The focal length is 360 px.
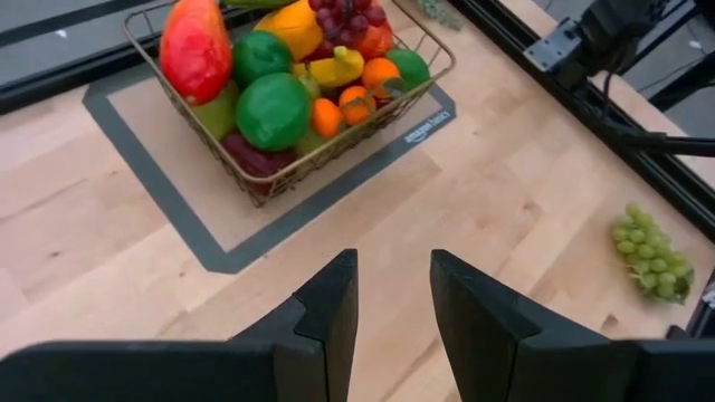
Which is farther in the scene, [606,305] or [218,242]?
[606,305]

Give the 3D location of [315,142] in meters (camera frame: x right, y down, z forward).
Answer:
(-0.048, -0.066, 0.389)

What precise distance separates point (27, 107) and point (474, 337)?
0.53 m

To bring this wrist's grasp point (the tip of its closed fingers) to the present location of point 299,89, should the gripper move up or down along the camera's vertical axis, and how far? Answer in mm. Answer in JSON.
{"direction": "up", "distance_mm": 131}

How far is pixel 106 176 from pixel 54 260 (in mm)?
97

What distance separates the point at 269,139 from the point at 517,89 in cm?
45.9

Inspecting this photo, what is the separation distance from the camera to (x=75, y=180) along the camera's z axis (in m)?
0.38

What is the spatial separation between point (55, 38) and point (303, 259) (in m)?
1.68

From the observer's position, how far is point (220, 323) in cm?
35.5

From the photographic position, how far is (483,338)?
0.07m

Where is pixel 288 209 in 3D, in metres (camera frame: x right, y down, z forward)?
(-0.083, 0.006, 0.421)

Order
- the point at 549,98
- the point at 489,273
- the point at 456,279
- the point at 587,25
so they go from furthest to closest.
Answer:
the point at 549,98 > the point at 587,25 > the point at 489,273 > the point at 456,279

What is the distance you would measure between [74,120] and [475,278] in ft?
1.61

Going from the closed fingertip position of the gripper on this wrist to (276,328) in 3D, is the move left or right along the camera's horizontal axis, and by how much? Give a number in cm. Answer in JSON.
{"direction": "left", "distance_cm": 2.4}

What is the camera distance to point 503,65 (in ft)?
2.03

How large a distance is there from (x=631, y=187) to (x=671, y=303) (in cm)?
18.1

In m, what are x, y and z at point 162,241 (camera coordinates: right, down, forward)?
(-0.206, 0.039, 0.374)

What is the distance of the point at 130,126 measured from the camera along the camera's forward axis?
16.44 inches

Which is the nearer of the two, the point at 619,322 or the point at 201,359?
the point at 201,359

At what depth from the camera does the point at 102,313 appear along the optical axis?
335 millimetres

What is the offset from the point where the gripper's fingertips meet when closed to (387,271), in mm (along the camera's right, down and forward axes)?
(20, 59, 308)

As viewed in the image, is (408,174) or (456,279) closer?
(456,279)

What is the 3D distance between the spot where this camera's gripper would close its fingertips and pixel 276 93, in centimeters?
27.0

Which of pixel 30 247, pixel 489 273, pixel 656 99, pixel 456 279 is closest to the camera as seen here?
pixel 456 279

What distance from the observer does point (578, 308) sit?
1.496ft

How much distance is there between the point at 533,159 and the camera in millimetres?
545

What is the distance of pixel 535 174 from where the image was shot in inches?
20.98
